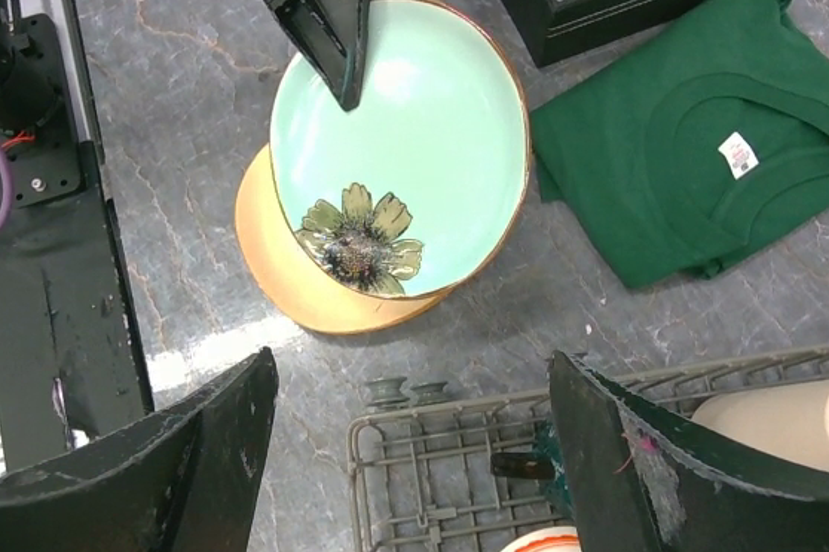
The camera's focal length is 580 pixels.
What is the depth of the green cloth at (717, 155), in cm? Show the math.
Physical size ≈ 20.3 cm
Opposite edges: (646, 43), (772, 240)
Apparent size = √((772 - 646)² + (240 - 43)²) = 234 px
Distance from the camera = focal length × physical size / apparent size = 580 × 20.3 / 234 = 50.3 cm
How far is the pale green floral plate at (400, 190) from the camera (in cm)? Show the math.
Physical size ≈ 19.2 cm
Opposite edges: (295, 230), (512, 72)
Apparent size = √((512 - 295)² + (230 - 72)²) = 268 px
Distance from the camera = focal length × physical size / apparent size = 580 × 19.2 / 268 = 41.6 cm
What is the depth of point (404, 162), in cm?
41.7
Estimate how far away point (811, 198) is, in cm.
47.9
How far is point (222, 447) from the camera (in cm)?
10.9
